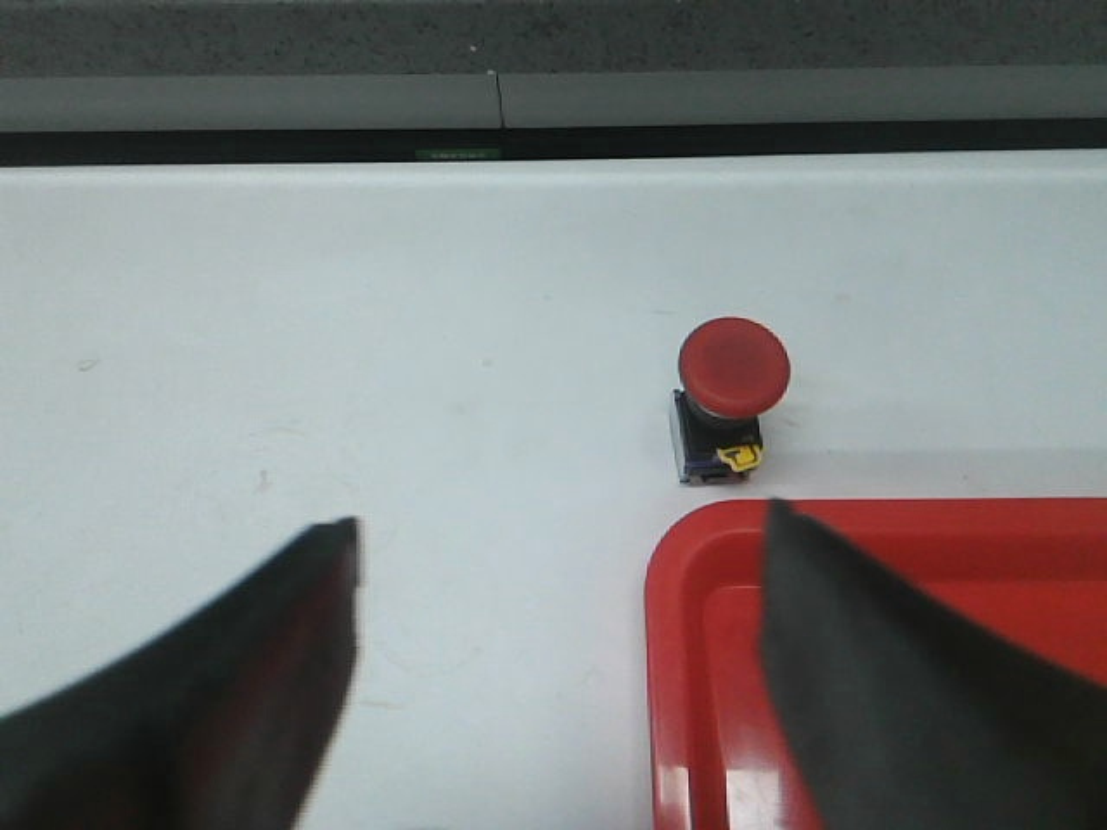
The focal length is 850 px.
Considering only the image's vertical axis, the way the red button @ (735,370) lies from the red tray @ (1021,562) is up.
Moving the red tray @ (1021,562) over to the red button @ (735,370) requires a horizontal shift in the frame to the left.
